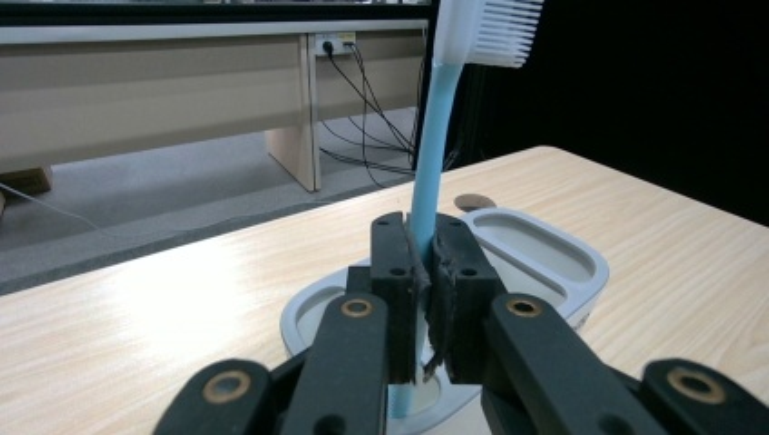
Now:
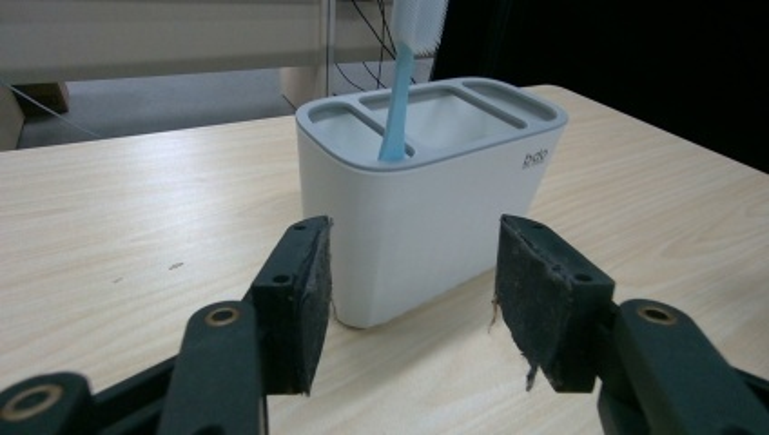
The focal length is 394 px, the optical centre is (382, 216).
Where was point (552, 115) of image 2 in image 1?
[589, 263]
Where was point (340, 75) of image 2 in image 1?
[325, 129]
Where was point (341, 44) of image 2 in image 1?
[324, 102]
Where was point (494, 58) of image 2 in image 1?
[477, 105]
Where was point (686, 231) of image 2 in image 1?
[734, 330]
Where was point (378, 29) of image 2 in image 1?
[358, 85]
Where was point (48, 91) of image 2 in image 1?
[30, 173]
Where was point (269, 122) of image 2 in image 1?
[253, 231]
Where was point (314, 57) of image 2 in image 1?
[298, 117]
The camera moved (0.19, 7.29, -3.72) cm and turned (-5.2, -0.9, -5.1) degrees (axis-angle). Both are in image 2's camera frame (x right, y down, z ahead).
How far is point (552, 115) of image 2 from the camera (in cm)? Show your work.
Same point in image 1: (589, 263)
Lens distortion: small
With the camera's turn undone = (589, 263) rotated by (5.2, 0.9, 5.1) degrees = (592, 246)
Disparity in y = 246 - 115 = 131 px
Pixels from centre = 246 - 216 = 30 px
Depth = (focal length * move down - pixels from centre * move ahead) / disparity = (394 * 7.29 - 30 * (-3.72)) / 131 = (2872.26 - (-111.6)) / 131 = 2983.86 / 131 = 22.8 cm
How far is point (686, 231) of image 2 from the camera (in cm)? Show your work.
Same point in image 1: (734, 330)
Lens distortion: small
With the camera's turn undone = (734, 330) rotated by (5.2, 0.9, 5.1) degrees = (726, 324)
Disparity in y = 324 - 231 = 93 px
Pixels from centre = 324 - 216 = 108 px
Depth = (focal length * move down - pixels from centre * move ahead) / disparity = (394 * 7.29 - 108 * (-3.72)) / 93 = (2872.26 - (-401.76)) / 93 = 3274.02 / 93 = 35.2 cm
